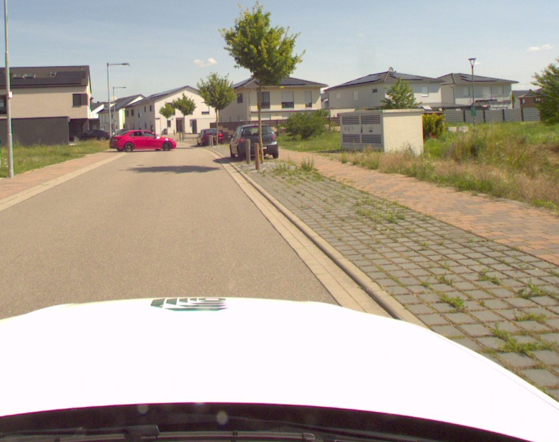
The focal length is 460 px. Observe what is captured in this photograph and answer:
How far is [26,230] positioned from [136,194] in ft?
12.8

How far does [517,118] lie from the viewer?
51.2 m

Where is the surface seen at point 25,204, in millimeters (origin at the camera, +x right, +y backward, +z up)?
(-5029, -8440, 221)

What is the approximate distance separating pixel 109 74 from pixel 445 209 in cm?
3003

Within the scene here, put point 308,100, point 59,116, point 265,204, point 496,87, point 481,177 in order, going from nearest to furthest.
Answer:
1. point 265,204
2. point 481,177
3. point 59,116
4. point 308,100
5. point 496,87

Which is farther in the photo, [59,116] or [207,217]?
[59,116]

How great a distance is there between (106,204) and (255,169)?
276 inches

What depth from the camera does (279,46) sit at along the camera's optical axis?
15344 millimetres

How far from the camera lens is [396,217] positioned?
730 centimetres

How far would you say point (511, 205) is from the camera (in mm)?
8001

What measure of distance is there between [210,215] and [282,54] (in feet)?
27.9

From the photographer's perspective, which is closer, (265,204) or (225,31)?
(265,204)

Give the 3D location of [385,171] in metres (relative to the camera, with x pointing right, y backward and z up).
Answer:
(2.61, -12.75, 1.30)

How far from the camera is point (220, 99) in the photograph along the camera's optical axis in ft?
109

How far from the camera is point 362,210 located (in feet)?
25.6

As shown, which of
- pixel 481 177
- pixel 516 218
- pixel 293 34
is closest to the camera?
pixel 516 218

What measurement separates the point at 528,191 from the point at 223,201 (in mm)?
5121

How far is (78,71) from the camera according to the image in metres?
49.3

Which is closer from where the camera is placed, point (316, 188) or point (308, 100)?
point (316, 188)

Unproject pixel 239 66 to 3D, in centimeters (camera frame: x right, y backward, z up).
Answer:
(-134, -1487, 504)

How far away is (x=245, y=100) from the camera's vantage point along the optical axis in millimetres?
54092

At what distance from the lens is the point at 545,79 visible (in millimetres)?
32498

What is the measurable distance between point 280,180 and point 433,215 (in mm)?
5114
